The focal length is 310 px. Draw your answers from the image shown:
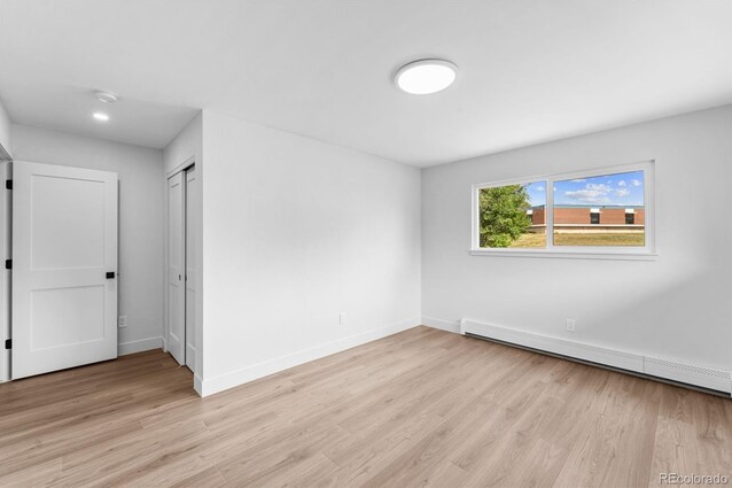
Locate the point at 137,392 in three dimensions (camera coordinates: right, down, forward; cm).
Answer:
(-200, 130, 272)

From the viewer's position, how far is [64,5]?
4.93ft

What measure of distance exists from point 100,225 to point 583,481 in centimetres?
467

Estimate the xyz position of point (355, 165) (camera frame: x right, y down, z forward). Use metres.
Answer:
(-0.14, -1.00, 3.97)

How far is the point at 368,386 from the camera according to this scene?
2.86m

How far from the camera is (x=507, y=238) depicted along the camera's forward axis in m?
4.11

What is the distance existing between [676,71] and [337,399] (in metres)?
3.46

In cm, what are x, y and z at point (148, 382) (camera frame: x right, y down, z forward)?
(-203, 130, 290)

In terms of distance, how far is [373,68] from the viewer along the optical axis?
2066 mm

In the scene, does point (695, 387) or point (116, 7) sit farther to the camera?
point (695, 387)

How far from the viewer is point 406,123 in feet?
10.0

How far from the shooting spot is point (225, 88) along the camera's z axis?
235 centimetres

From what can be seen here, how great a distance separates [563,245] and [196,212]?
3.95 metres

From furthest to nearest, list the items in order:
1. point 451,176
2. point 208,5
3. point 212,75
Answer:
1. point 451,176
2. point 212,75
3. point 208,5

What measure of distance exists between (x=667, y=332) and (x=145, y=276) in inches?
220

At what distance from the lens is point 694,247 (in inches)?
109

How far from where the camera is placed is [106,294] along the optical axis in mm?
3405

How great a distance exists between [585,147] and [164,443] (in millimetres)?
4573

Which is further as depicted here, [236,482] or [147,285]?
[147,285]

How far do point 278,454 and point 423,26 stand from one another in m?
2.64

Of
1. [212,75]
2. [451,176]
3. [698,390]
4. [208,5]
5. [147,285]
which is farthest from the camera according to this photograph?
[451,176]

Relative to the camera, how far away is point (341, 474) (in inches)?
69.7

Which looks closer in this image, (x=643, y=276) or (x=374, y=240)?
(x=643, y=276)
